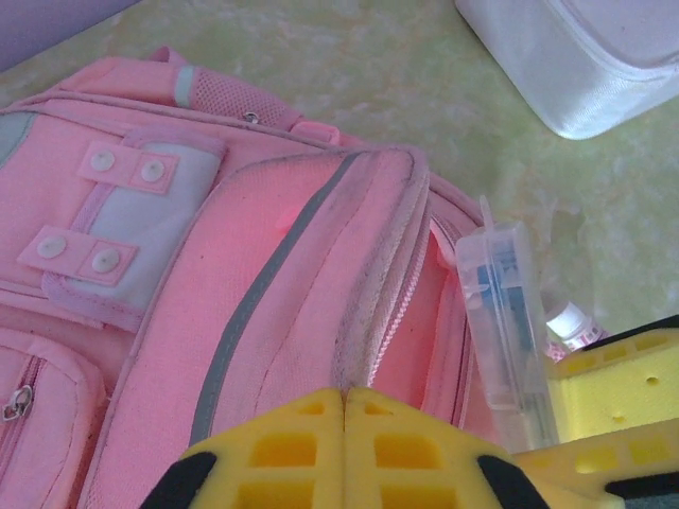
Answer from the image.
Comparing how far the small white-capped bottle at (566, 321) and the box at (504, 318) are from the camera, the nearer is the box.
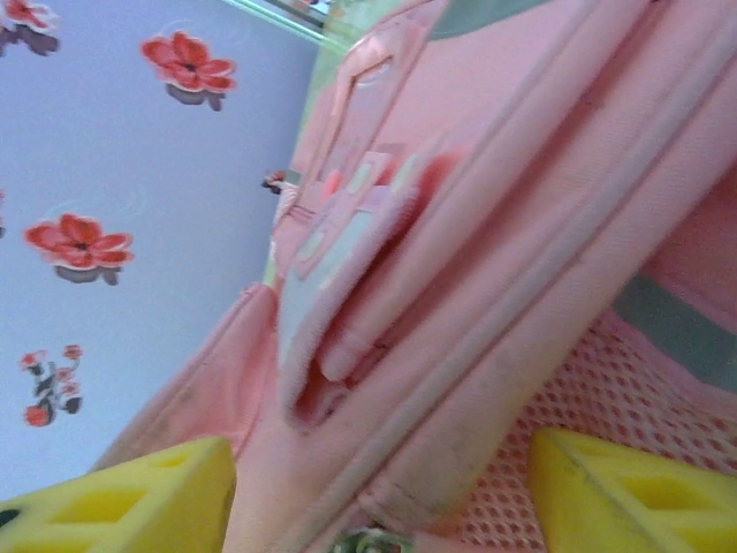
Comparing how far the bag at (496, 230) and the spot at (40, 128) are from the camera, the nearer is the bag at (496, 230).
